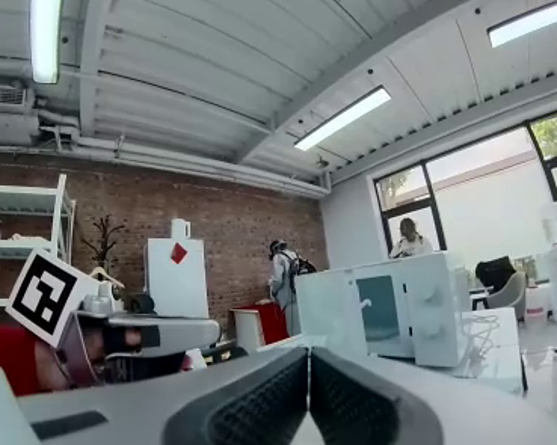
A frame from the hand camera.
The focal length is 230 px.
[INFO] camera distance difference the spot at pixel (280, 237) vs the spot at pixel (252, 88): 1.5m
[INFO] the spot at pixel (142, 270) depth: 2.3m
[INFO] the microwave near (406, 302) depth from viewpoint: 0.4m
